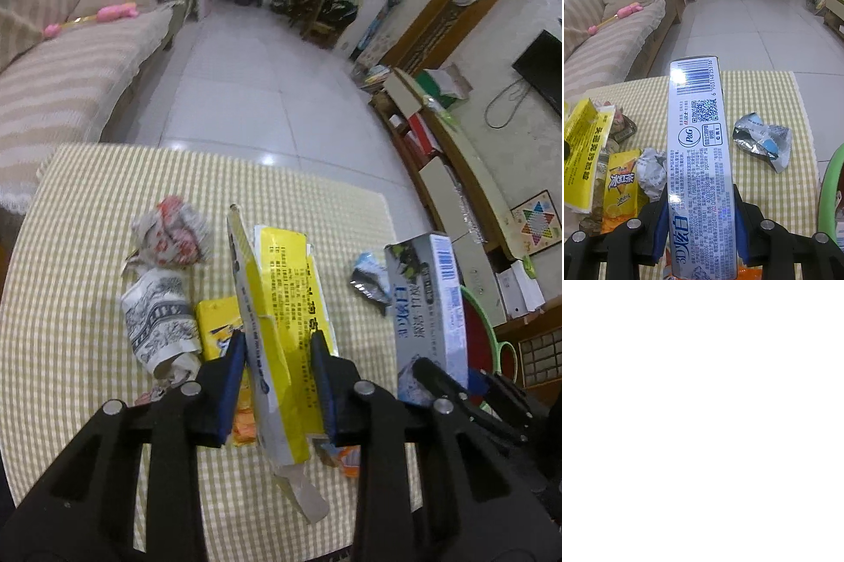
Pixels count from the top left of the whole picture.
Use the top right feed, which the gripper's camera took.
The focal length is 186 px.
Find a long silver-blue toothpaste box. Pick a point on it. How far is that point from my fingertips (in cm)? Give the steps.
Where the fingertips would meet: at (702, 195), depth ≈ 12.9 cm
Long silver-blue toothpaste box: at (697, 121), depth ≈ 11.3 cm
Forward = object depth - fingertip depth = 11.3 - 12.9 = -1.6 cm
Right of the fingertips ≈ -0.3 cm
Down from the fingertips ≈ -5.0 cm
Straight-line distance = √(forward² + right² + down²) = √((-1.6)² + (-0.3)² + (-5.0)²) = 5.3 cm
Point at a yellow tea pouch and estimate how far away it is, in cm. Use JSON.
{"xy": [621, 182], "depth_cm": 23.2}
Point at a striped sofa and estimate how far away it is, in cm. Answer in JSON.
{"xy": [564, 40], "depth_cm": 81.5}
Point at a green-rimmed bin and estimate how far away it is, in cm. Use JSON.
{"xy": [825, 191], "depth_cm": 18.2}
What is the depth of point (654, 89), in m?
0.38
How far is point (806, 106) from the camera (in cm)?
82.9
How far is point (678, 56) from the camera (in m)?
1.26
